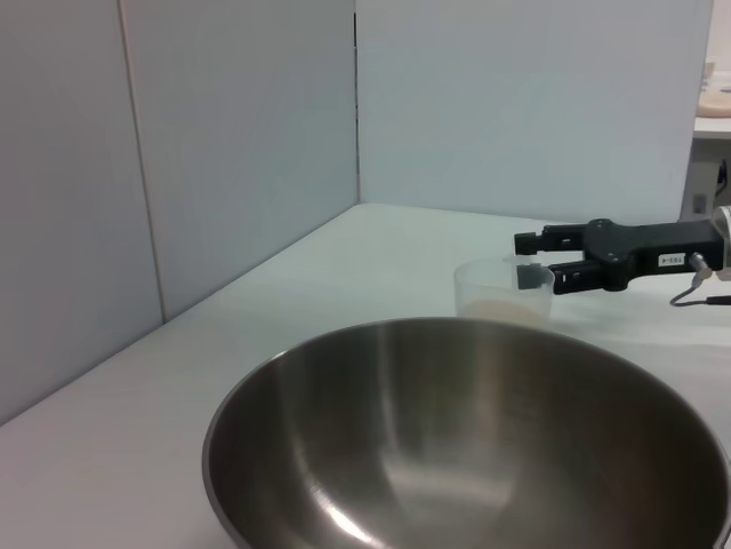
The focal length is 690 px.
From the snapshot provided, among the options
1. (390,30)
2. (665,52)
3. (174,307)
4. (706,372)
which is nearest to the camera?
(706,372)

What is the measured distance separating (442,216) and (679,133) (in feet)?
0.904

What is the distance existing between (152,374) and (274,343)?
0.321 feet

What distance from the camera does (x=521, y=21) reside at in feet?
2.518

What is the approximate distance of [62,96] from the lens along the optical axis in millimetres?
469

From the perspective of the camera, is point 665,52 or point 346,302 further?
point 665,52

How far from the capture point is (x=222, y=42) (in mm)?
612

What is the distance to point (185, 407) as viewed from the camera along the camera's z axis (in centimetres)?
48.5

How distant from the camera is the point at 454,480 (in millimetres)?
397

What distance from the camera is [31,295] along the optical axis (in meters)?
0.475

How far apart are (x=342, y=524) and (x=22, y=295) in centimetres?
26.5

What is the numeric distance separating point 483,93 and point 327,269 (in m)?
0.289

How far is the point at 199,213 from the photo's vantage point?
62.2 centimetres

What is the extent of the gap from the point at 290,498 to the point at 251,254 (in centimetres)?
39.0

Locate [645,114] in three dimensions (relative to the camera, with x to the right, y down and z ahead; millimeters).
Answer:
(310, -175, 757)

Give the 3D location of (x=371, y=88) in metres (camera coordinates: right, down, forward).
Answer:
(0.017, -0.233, 0.861)

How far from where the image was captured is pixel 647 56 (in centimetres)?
73.5

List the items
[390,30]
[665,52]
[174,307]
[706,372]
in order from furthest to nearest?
[390,30], [665,52], [174,307], [706,372]

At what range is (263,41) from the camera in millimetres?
668

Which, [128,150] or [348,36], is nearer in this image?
[128,150]

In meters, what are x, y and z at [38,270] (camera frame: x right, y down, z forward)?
(-0.217, -0.005, 0.476)

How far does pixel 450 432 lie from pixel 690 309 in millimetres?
316

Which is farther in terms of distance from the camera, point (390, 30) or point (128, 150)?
point (390, 30)
